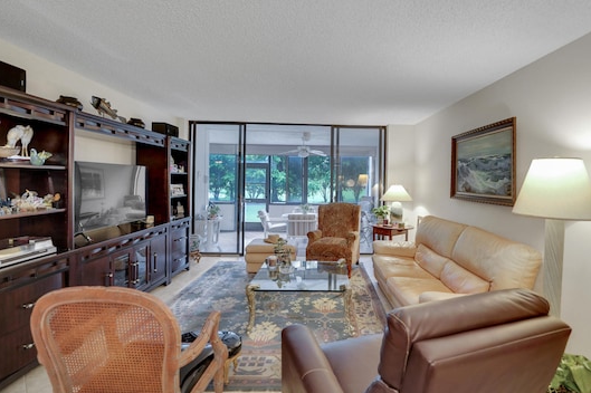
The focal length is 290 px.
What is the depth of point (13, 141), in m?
2.186
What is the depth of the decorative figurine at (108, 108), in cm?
300.6
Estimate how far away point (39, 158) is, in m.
2.209
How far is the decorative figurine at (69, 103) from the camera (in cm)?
254.7
